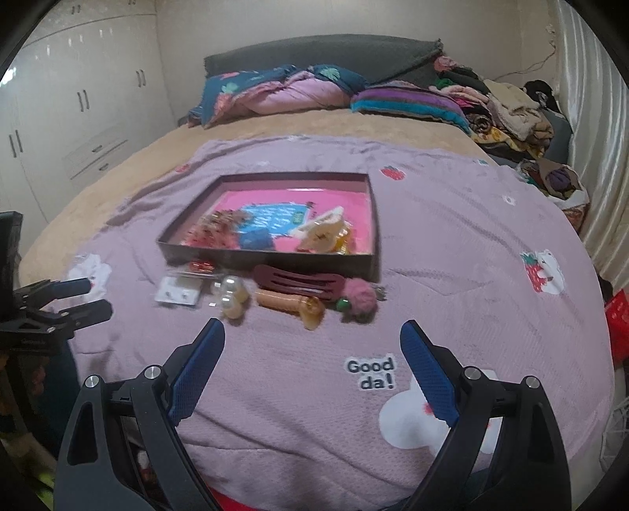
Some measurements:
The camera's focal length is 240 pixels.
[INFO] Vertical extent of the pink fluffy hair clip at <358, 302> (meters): 0.027
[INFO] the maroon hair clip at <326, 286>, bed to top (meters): 0.019
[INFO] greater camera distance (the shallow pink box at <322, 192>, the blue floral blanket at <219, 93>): blue floral blanket
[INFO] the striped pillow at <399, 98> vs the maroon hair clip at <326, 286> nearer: maroon hair clip
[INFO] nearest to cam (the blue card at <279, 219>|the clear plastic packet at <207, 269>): clear plastic packet
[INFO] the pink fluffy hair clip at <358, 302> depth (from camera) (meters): 0.231
